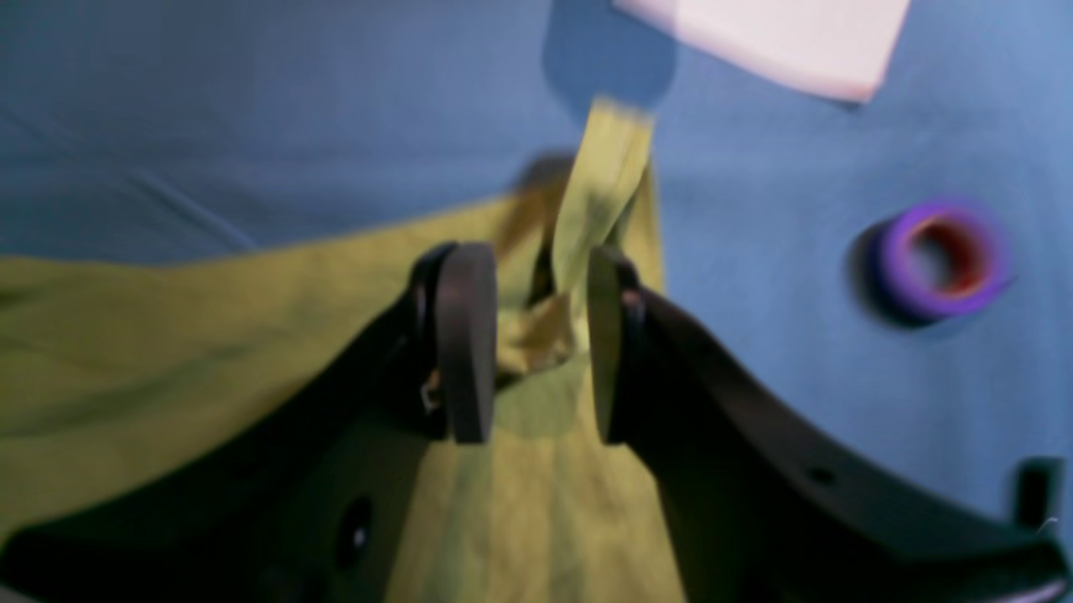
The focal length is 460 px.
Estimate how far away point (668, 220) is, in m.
0.212
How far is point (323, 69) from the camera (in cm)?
21.8
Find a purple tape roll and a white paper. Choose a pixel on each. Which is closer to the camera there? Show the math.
Purple tape roll: at (944, 220), depth: about 19.9 cm
White paper: at (814, 44), depth: about 22.6 cm
Depths: 19.9 < 22.6
Closer to the camera: purple tape roll
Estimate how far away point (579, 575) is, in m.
0.186
